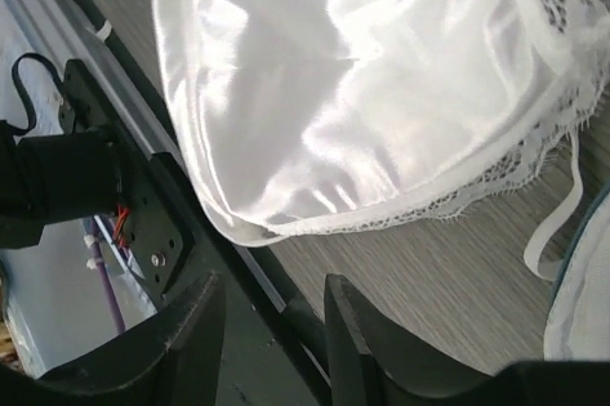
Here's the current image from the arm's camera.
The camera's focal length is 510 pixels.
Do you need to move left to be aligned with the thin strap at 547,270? no
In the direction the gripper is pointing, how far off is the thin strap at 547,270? 1.4 cm
